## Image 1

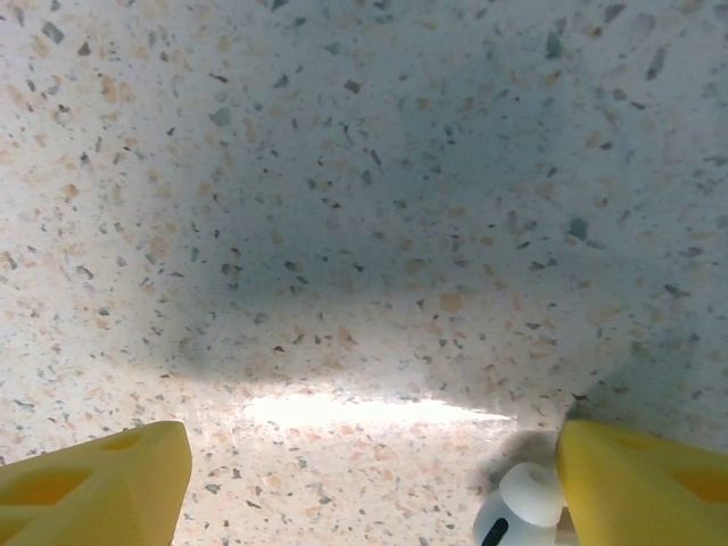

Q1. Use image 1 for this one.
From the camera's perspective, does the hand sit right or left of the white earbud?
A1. Left.

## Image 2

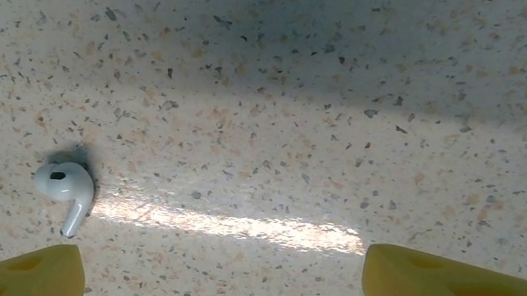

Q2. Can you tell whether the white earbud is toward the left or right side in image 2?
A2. Left.

